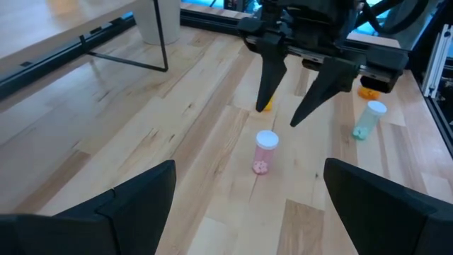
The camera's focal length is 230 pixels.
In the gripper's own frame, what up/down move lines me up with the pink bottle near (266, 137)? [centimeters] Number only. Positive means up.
-4.7
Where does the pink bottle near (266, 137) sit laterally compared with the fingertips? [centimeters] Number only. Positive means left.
-3.4
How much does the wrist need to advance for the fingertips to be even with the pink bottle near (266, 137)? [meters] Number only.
0.159
